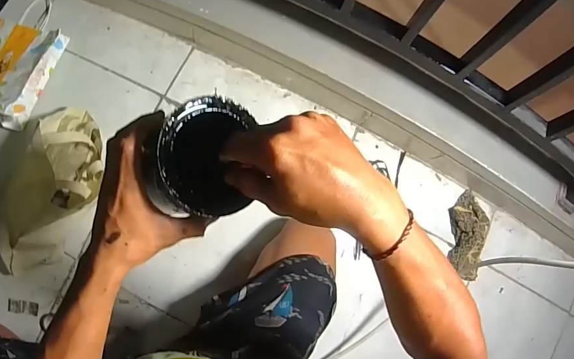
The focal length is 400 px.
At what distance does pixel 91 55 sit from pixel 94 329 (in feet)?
2.280

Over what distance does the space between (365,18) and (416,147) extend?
1.077 feet

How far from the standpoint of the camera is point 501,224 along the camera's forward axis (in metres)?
0.863

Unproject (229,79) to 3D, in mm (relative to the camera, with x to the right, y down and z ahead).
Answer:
(-120, -215, 840)

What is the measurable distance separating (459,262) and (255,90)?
1.941ft

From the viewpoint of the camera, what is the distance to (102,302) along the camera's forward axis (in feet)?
1.047

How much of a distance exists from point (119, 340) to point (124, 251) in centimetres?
38.8

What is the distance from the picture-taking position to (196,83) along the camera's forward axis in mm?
829

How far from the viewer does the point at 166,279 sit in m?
0.770

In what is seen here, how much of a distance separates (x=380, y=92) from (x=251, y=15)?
28.2cm

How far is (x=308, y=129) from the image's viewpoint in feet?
0.870

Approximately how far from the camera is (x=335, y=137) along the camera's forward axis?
27.5 centimetres

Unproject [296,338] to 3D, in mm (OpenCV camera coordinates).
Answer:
(20, 237, 573)

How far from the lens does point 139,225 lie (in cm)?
32.3

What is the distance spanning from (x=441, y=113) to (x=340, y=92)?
204mm

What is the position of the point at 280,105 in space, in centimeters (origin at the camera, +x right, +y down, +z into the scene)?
(-1.2, -15.5, 84.4)

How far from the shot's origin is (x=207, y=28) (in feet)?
2.496

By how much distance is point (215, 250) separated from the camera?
787 millimetres
